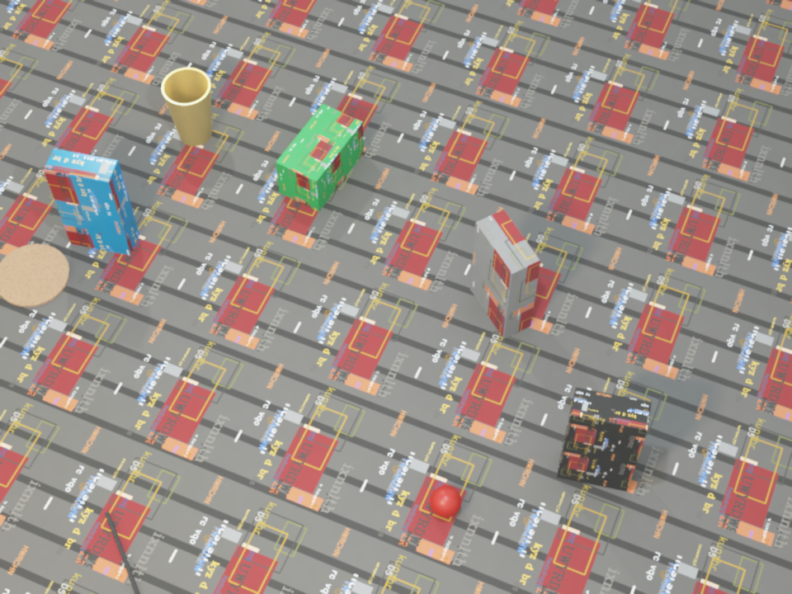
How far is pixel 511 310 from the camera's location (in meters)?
1.775

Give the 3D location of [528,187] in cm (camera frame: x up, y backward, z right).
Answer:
(15.9, -196.8, 19.3)

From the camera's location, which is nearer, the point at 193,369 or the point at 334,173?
the point at 193,369

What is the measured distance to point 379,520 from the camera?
169.5cm

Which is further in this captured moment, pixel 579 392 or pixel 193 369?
pixel 193 369

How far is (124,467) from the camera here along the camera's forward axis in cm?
173.5

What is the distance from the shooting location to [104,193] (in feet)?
5.861

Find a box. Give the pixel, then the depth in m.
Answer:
[603,439], 1.609 m

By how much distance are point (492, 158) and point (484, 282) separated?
0.267 meters

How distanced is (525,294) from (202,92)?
0.583m

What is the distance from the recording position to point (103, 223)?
1850 millimetres

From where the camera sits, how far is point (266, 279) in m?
1.886

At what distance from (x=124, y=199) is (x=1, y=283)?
0.218 meters

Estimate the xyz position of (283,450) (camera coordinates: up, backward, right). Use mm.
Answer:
(-198, -1747, -145)

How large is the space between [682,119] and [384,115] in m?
0.448

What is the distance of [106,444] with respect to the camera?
5.749 feet

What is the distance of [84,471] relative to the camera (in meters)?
1.732

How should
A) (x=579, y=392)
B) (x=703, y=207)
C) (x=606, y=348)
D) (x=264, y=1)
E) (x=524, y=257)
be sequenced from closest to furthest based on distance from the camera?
(x=579, y=392), (x=524, y=257), (x=606, y=348), (x=703, y=207), (x=264, y=1)
